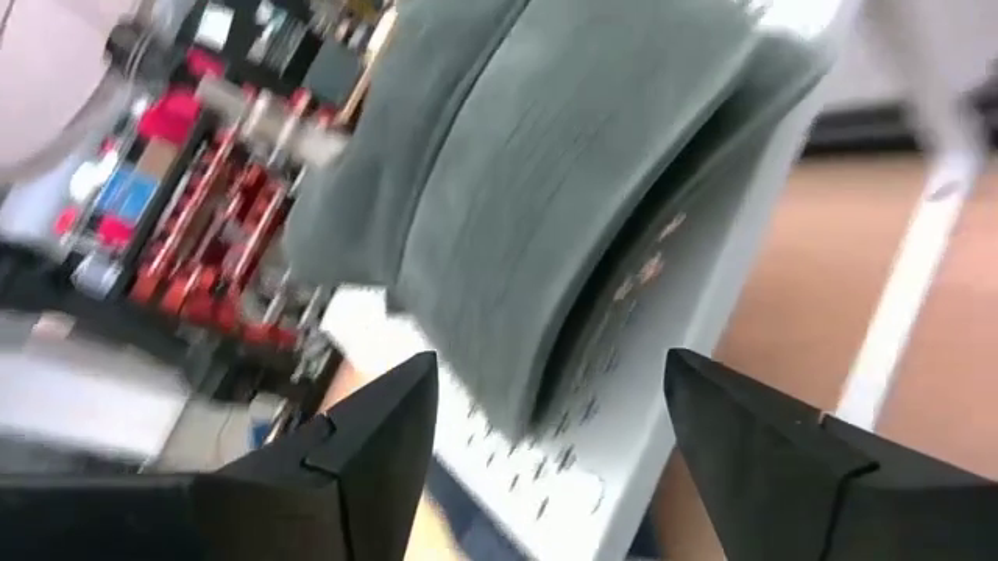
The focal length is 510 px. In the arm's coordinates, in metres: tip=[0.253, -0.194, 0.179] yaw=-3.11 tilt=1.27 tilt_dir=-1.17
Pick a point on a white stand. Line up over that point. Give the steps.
White stand: pixel (637, 402)
Going straight down, the gripper lands at: (882, 536)
Error right in the picture ≈ -0.007 m
Error up in the picture ≈ 0.009 m
Picture right, in the arm's axes = (cos(yaw), sin(yaw)) = (cos(-3.11), sin(-3.11)) = (-1.000, -0.032)
Picture up, in the arm's axes = (-sin(yaw), cos(yaw)) = (0.032, -1.000)
Move = error right · picture right + error up · picture up = -0.007 · (-1.000, -0.032) + 0.009 · (0.032, -1.000) = (0.007, -0.009) m
Goal = tip + move = (0.253, -0.194) + (0.007, -0.009) = (0.260, -0.203) m
Length of the move = √(0.007² + (-0.009)²) = 0.011 m
Lined up already (within 0.02 m)? 0.011 < 0.02, so yes
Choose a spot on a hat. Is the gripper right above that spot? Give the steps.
Hat: pixel (563, 186)
Going straight down, the gripper lands at: (882, 536)
Error right in the picture ≈ 0.011 m, ignoring height (the point only appears left of the landing spot because of the viewpoint)
Error up in the picture ≈ 0.054 m
Picture right, in the arm's axes = (cos(yaw), sin(yaw)) = (cos(-3.11), sin(-3.11)) = (-1.000, -0.032)
Picture up, in the arm's axes = (-sin(yaw), cos(yaw)) = (0.032, -1.000)
Move = error right · picture right + error up · picture up = 0.011 · (-1.000, -0.032) + 0.054 · (0.032, -1.000) = (-0.009, -0.054) m
Goal = tip + move = (0.253, -0.194) + (-0.009, -0.054) = (0.244, -0.248) m
Length of the move = √((-0.009)² + (-0.054)²) = 0.055 m
Lined up (within 0.02 m)? 0.055 ≥ 0.02, so no
